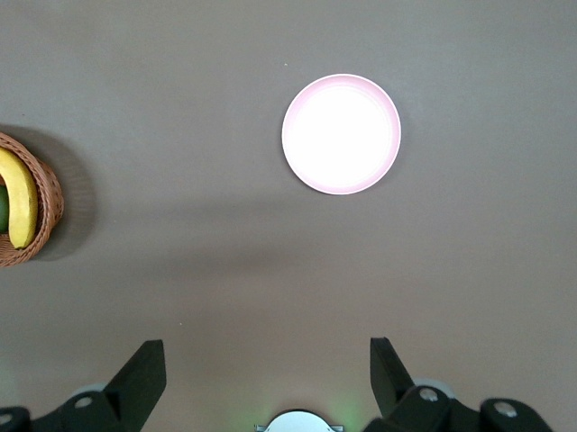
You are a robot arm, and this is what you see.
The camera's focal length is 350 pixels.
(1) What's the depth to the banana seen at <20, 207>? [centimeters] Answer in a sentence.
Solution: The banana seen at <20, 207> lies at roughly 59.8 centimetres from the camera.
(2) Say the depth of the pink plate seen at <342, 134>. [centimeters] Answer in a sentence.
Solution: From the lens, the pink plate seen at <342, 134> is about 59.1 centimetres away.
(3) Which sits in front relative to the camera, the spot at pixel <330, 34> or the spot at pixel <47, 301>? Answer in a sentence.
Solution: Of the spot at pixel <330, 34> and the spot at pixel <47, 301>, the one in front from the camera's view is the spot at pixel <330, 34>.
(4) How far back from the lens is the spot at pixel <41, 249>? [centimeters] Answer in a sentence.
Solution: The distance from the camera to the spot at pixel <41, 249> comes out to 67.6 centimetres.
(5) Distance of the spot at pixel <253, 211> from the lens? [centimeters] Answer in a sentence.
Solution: The spot at pixel <253, 211> is at a depth of 63.7 centimetres.
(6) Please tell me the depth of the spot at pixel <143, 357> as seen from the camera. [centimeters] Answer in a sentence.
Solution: The spot at pixel <143, 357> is at a depth of 13.1 centimetres.
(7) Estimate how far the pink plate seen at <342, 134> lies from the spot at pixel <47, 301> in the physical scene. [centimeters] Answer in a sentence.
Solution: Taking depth into account, the spot at pixel <47, 301> and the pink plate seen at <342, 134> are 66.5 centimetres apart.
